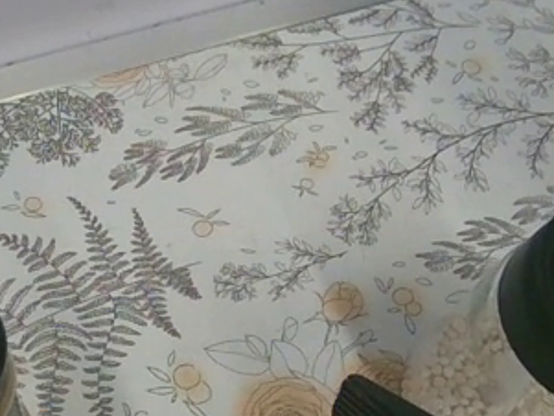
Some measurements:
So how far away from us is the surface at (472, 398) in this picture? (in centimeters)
27.4 centimeters
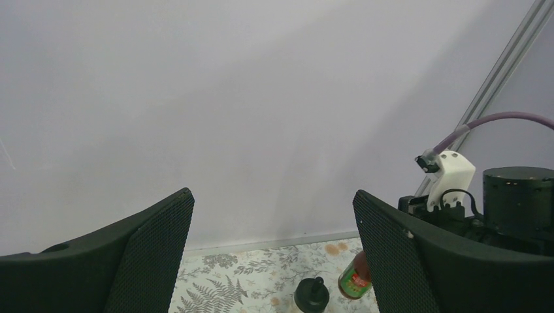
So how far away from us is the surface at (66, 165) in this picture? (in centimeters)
46.2 centimeters
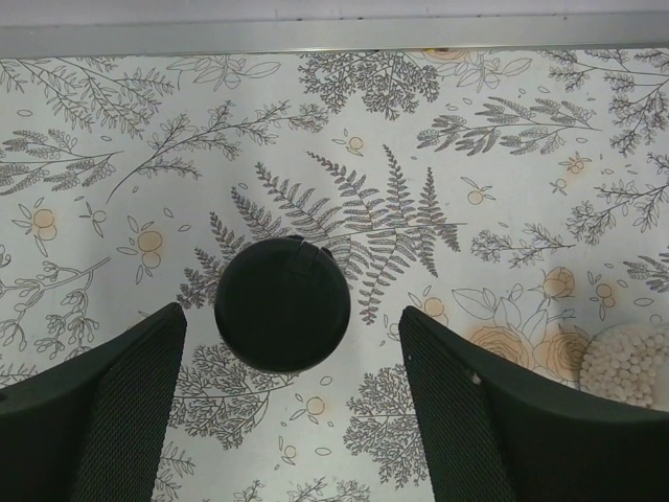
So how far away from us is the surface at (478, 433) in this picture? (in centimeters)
8.9 centimeters
